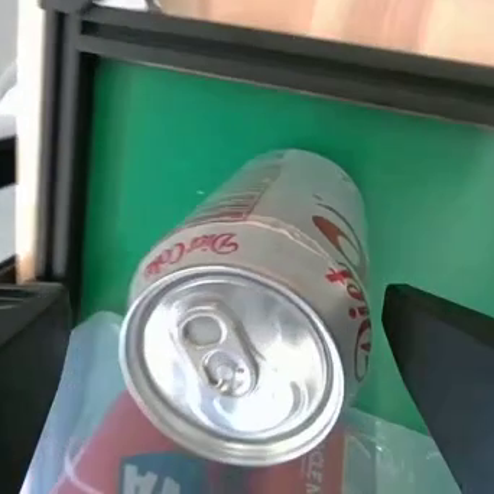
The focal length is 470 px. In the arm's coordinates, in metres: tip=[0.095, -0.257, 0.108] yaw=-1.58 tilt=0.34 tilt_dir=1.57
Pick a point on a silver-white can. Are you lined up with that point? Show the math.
Silver-white can: pixel (256, 341)
Where the gripper would land: (239, 312)
Offset right in the picture ≈ 0.005 m
Offset up in the picture ≈ -0.004 m
Picture right, in the arm's axes = (cos(yaw), sin(yaw)) = (cos(-1.58), sin(-1.58)) = (-0.009, -1.000)
Picture up, in the arm's axes = (-sin(yaw), cos(yaw)) = (1.000, -0.009)
Move = offset right · picture right + offset up · picture up = 0.005 · (-0.009, -1.000) + (-0.004) · (1.000, -0.009) = (-0.004, -0.005) m
Target = tip + move = (0.095, -0.257) + (-0.004, -0.005) = (0.091, -0.262) m
Distance to move = √((-0.004)² + (-0.005)²) = 0.006 m
Lined up (within 0.02 m)? 0.006 < 0.02, so yes
